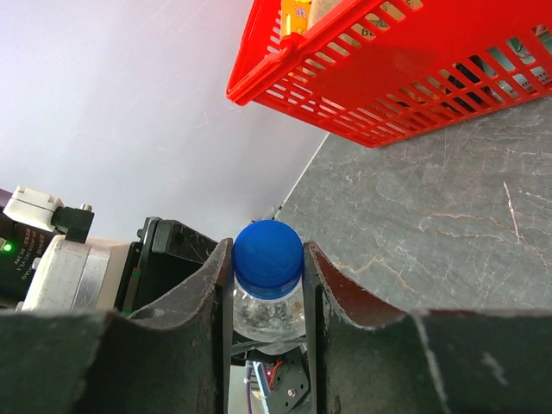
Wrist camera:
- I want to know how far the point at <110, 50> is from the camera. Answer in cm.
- The point at <110, 50> sits about 54.8 centimeters away.
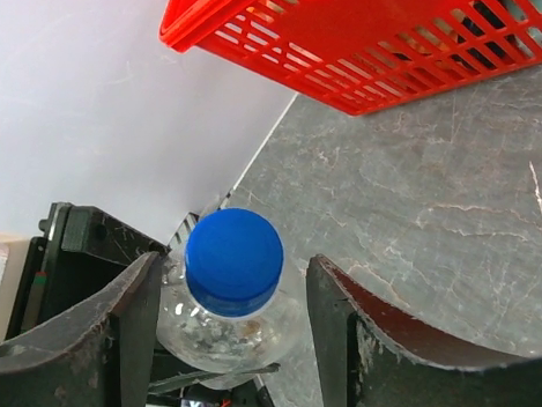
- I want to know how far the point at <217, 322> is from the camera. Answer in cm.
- The point at <217, 322> sits about 16.5 centimeters away.
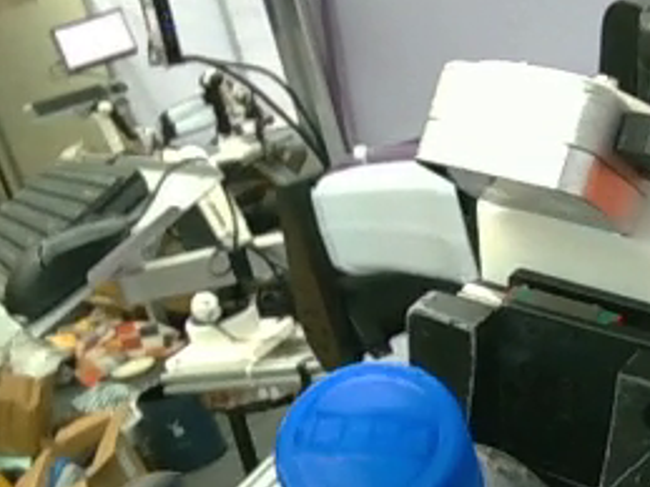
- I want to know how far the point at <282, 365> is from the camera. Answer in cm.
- The point at <282, 365> sits about 144.4 centimeters away.
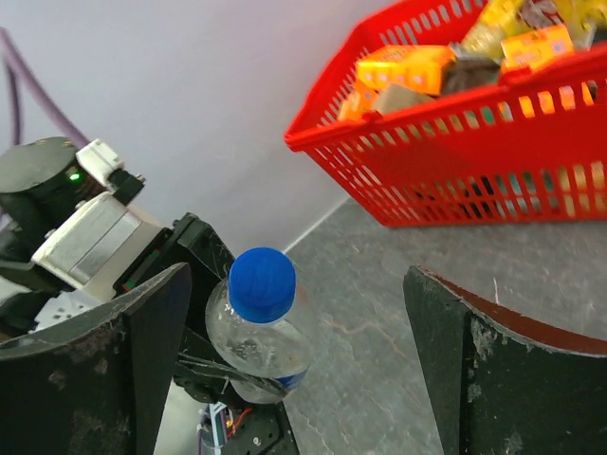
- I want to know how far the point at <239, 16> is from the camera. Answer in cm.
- The point at <239, 16> sits about 61.0 centimeters away.
